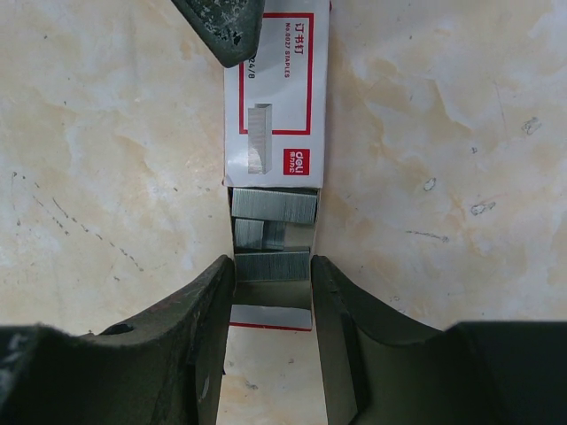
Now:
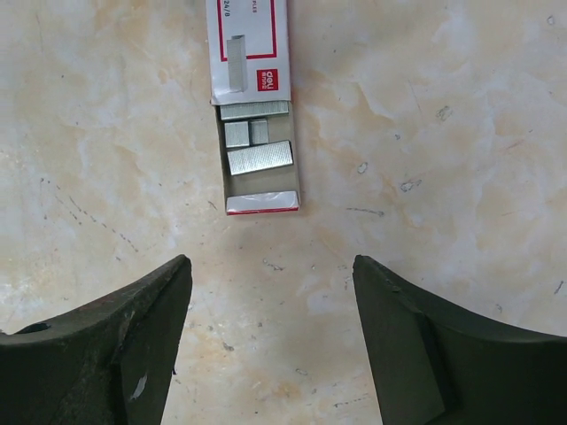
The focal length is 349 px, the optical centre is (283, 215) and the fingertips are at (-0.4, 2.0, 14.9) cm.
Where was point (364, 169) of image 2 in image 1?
[431, 186]
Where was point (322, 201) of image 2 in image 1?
[379, 221]
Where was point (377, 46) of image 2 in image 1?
[463, 36]
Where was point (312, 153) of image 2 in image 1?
[371, 163]
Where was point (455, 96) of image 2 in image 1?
[547, 107]
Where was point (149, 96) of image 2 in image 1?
[166, 74]
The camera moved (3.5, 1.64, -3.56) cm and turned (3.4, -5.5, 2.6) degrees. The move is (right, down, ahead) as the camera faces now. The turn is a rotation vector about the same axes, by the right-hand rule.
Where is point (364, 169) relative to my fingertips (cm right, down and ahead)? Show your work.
In image 1: (431, 186)
Lens distortion: small
Without the rotation = (431, 186) rotated by (-3.4, 5.5, -2.6) degrees = (471, 198)
Shift in x = 471 − 364 = 107 px
Pixels from centre = 471 − 283 = 188 px
Depth = (focal length × move right − pixels from centre × move ahead) / shift = (349 × 3.5 − 188 × (-3.56)) / 107 = (1221.5 − (-669.28)) / 107 = 1890.78 / 107 = 17.7 cm
Right of the camera = (x − centre x) × depth / focal length = (364 − 283) × 17.7 / 349 = 4.1 cm
Down from the camera = (y − centre y) × depth / focal length = (169 − 215) × 17.7 / 349 = -2.3 cm
From the fingertips = (right, down, depth) − fingertips = (4.1, -2.3, 17.7) − (-0.4, 2.0, 14.9) = (4.5, -4.3, 2.8) cm
Would the fingertips close on that exact spot? no
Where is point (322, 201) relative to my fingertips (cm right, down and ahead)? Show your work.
In image 1: (379, 221)
Lens distortion: small
Without the rotation = (379, 221) rotated by (-3.4, 5.5, -2.6) degrees = (417, 237)
Shift in x = 417 − 322 = 95 px
Pixels from centre = 417 − 283 = 134 px
Depth = (focal length × move right − pixels from centre × move ahead) / shift = (349 × 3.5 − 134 × (-3.56)) / 95 = (1221.5 − (-477.04)) / 95 = 1698.54 / 95 = 17.9 cm
Right of the camera = (x − centre x) × depth / focal length = (322 − 283) × 17.9 / 349 = 2.0 cm
Down from the camera = (y − centre y) × depth / focal length = (201 − 215) × 17.9 / 349 = -0.7 cm
From the fingertips = (right, down, depth) − fingertips = (2.0, -0.7, 17.9) − (-0.4, 2.0, 14.9) = (2.4, -2.7, 3.0) cm
Would the fingertips close on that exact spot? no
